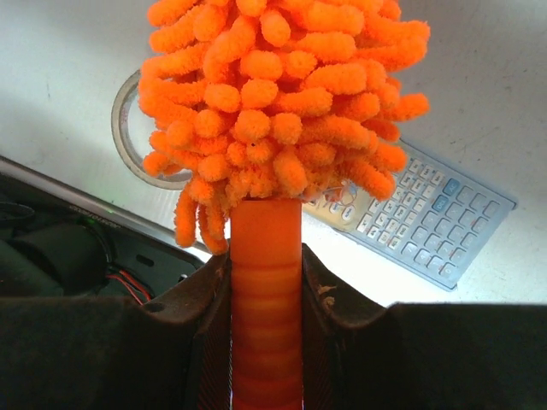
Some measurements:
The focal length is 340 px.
depth to point (325, 156): 0.100 metres.
distance from camera to point (141, 32): 0.246 metres.
point (59, 231) → point (60, 91) length: 0.110 metres.
greater camera distance (point (520, 171), point (472, 375)): Point (520, 171).
camera range to point (79, 230): 0.260 metres.
sensor-to-point (60, 91) distance: 0.263 metres.
point (59, 231) depth estimate: 0.248 metres.
